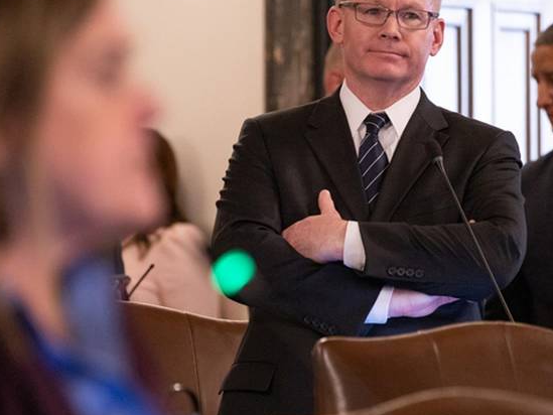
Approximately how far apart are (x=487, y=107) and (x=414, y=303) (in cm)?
498

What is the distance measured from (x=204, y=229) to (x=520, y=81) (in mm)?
1453

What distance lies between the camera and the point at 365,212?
709 centimetres

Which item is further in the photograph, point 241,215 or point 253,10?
point 253,10

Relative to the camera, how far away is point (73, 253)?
89.0 inches

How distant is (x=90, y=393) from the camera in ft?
7.44

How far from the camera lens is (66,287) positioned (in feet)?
7.88

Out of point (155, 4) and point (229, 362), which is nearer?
point (229, 362)

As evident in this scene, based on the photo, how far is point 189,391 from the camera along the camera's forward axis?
4.02 m

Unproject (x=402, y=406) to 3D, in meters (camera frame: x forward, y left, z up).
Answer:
(3.35, -0.14, -0.22)

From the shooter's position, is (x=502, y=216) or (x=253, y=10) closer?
(x=502, y=216)

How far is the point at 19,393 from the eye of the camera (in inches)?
83.3

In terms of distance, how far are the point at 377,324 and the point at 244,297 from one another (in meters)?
0.32

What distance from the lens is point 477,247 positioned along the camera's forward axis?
6.84 m

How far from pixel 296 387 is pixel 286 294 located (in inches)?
9.3

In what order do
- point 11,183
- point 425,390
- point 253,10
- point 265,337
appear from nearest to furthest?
point 11,183 → point 425,390 → point 265,337 → point 253,10

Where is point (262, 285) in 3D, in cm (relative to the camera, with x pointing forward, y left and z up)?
(686, 3, -18)

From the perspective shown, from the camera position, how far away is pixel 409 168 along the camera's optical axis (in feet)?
23.0

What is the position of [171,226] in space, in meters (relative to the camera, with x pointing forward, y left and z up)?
(11.42, 0.40, -0.07)

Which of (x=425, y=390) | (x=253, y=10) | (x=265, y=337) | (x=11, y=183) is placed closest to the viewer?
(x=11, y=183)

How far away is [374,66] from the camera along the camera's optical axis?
7223 millimetres

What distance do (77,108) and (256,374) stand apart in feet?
15.0

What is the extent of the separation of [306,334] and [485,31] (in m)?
5.13
